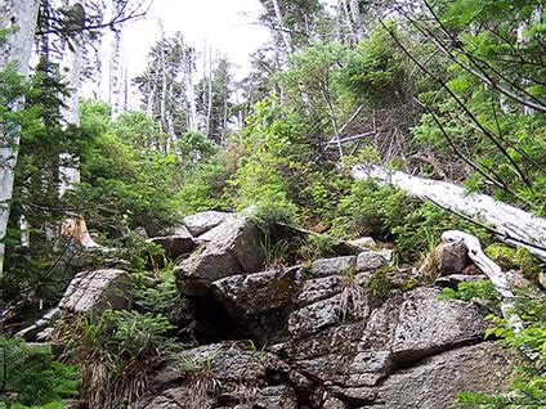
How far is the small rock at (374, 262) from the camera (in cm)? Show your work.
Edges: (355, 267), (389, 261)
True size ≈ 43.6 cm
Size in the image = √((389 - 355)² + (267 - 261)²) = 35 px
Focal length ≈ 550 px
Distance = focal length · true size / size in the image = 550 · 43.6 / 35 = 685.1 cm
